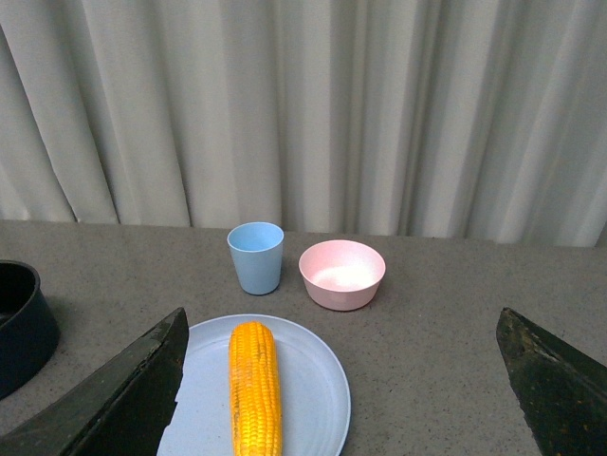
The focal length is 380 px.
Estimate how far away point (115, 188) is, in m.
0.698
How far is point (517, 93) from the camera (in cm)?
57.7
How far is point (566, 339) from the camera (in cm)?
45.9
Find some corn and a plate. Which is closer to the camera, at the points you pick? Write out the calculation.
Corn: pixel (256, 410), depth ≈ 32.6 cm
Plate: pixel (315, 389), depth ≈ 39.0 cm
Comparison: 32.6 < 39.0
Closer: corn
